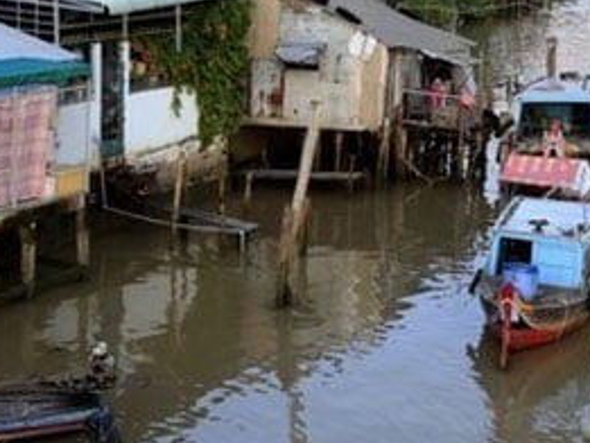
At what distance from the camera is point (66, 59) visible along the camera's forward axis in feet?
67.8

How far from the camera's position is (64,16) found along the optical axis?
22401 millimetres

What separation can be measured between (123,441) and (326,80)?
40.4 feet

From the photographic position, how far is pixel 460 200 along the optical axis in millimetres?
27632

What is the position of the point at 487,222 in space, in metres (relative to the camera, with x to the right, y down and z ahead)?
(3.51, 0.02, 26.20)

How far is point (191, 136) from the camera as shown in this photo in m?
25.6

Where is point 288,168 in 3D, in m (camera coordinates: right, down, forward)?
(-0.13, -1.03, 27.93)

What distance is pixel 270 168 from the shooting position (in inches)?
1095

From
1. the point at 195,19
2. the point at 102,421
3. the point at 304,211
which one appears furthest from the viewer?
the point at 195,19

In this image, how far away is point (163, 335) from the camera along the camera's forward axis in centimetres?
1932

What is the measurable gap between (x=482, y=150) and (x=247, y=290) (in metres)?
9.25

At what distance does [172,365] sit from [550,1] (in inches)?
2194

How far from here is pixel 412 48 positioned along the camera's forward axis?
89.3 ft

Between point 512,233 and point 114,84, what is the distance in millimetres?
7397

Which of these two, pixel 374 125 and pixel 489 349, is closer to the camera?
pixel 489 349

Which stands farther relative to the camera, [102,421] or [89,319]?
[89,319]

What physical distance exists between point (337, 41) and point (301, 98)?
124cm

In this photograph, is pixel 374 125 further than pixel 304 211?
Yes

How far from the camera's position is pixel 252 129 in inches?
1095

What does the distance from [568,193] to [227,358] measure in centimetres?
701

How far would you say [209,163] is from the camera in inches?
1035

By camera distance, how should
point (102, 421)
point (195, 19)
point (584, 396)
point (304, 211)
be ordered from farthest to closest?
point (195, 19)
point (304, 211)
point (584, 396)
point (102, 421)

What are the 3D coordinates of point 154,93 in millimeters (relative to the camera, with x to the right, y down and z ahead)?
(-2350, -2150, 24407)
